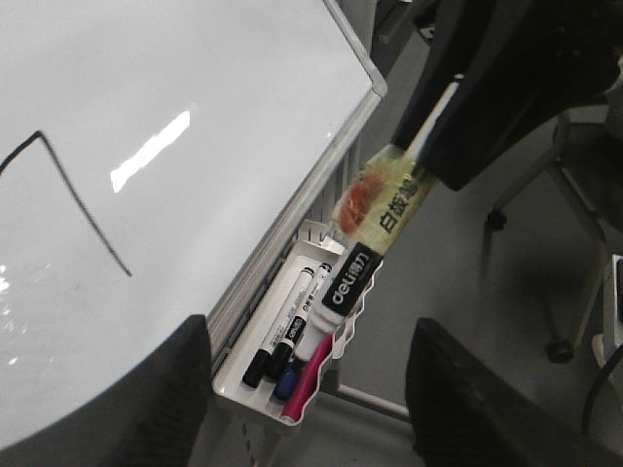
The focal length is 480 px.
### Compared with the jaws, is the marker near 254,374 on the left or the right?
left

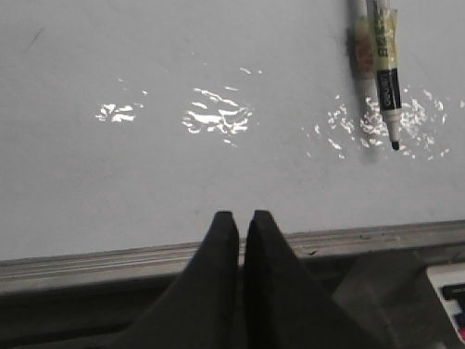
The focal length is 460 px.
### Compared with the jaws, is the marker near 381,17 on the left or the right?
right

